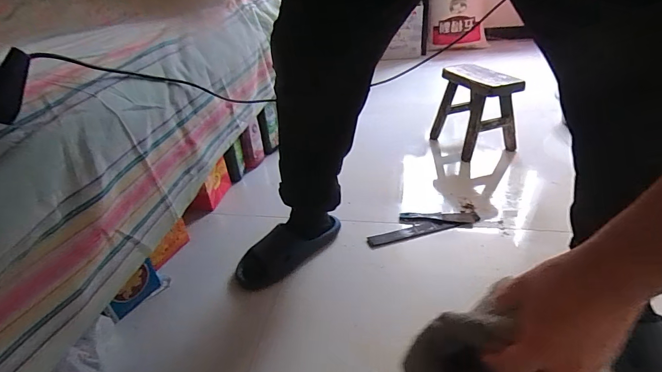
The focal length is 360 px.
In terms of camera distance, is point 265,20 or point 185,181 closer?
point 185,181

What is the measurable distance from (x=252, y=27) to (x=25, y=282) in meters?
0.702

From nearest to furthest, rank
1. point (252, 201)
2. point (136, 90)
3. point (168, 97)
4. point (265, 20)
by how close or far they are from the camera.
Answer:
1. point (136, 90)
2. point (168, 97)
3. point (265, 20)
4. point (252, 201)

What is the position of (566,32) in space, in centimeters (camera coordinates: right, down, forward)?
(31.7, -20.6, 49.0)

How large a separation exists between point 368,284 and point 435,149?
2.429 feet

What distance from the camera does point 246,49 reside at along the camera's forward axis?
79.8 centimetres

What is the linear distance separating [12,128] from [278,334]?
1.694ft

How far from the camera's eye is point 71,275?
373 millimetres

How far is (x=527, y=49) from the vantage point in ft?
6.884

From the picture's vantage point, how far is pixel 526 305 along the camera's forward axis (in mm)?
328

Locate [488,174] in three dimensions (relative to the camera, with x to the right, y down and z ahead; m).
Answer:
(0.558, -0.041, 1.291)

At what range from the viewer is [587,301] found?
0.965ft

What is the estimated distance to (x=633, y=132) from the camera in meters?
0.452

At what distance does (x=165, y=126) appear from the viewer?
1.738ft

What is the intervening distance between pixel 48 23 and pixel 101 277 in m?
1.242

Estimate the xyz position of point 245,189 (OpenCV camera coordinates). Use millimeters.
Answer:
(-298, 14, 1246)

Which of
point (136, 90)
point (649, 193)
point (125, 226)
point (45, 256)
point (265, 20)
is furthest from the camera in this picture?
point (265, 20)

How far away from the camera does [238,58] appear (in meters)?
0.765

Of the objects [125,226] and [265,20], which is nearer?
[125,226]

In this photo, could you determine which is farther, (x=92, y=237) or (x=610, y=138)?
(x=610, y=138)

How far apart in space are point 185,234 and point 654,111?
0.941 meters

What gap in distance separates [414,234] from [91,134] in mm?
722

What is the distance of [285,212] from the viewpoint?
134.5 cm
